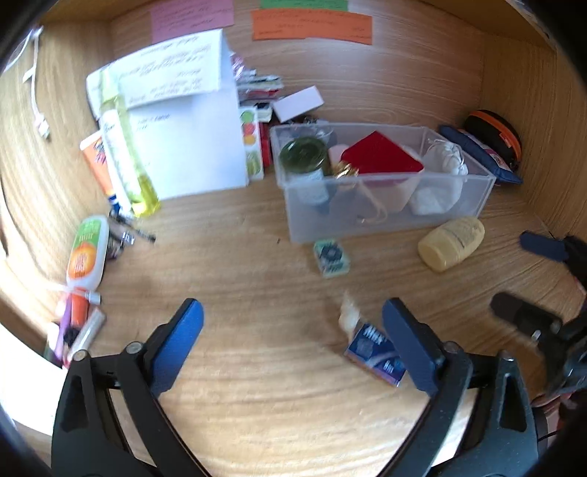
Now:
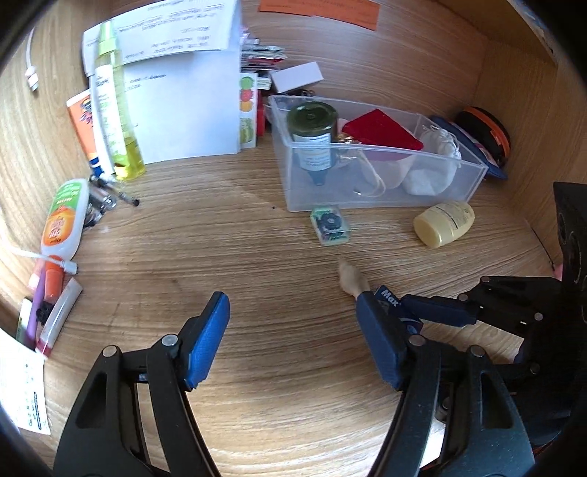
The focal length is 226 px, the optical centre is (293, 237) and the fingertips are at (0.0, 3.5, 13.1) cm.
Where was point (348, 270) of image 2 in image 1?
[348, 301]
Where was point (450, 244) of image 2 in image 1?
[458, 265]
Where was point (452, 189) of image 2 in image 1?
[460, 205]
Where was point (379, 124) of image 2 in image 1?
[377, 148]
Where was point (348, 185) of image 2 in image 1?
[351, 213]
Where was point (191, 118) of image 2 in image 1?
[198, 156]
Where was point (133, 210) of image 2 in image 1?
[150, 246]
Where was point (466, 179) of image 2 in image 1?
[474, 193]
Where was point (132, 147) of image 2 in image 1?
[146, 184]
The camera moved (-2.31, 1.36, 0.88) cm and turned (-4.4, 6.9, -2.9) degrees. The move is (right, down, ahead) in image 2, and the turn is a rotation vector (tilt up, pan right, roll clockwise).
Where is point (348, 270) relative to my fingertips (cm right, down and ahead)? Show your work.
In image 1: (348, 301)
Lens distortion: small
Corrected for the turn = (348, 301) rotated by (4.4, -6.9, 2.9) degrees = (316, 283)
Shift in x = 316 - 348 = -32 px
Pixels from centre = 316 - 293 = 23 px
Depth = (focal length * move right - pixels from centre * move ahead) / shift = (226 * (-2.31) - 23 * 0.88) / (-32) = (-522.06 - 20.24) / (-32) = -542.3 / (-32) = 16.9 cm
Right of the camera = (x - centre x) * depth / focal length = (348 - 293) * 16.9 / 226 = 4.1 cm
Down from the camera = (y - centre y) * depth / focal length = (270 - 237) * 16.9 / 226 = 2.5 cm
From the fingertips = (right, down, depth) - fingertips = (4.1, 2.5, 16.9) - (0.0, 3.5, 13.1) = (4.1, -1.0, 3.8) cm
Between the fingers? no
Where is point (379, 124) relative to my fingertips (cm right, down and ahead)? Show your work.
In image 1: (377, 148)
Lens distortion: too large to triangulate
Estimated depth ≈ 21.0 cm
Right of the camera ≈ 9.3 cm
Down from the camera ≈ -12.3 cm
From the fingertips = (right, down, depth) - fingertips = (9.3, -12.3, 21.0) - (0.0, 3.5, 13.1) = (9.3, -15.8, 7.9) cm
Between the fingers? no
